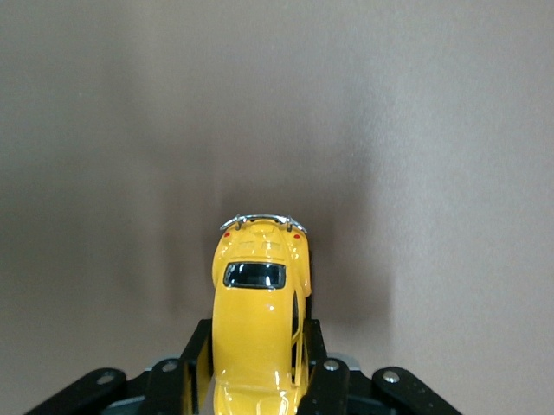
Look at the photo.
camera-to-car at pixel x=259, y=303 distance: 12.9 centimeters.
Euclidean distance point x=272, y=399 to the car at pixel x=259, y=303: 3.7 centimeters.
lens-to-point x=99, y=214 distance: 17.8 centimeters.
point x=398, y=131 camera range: 15.3 centimeters.
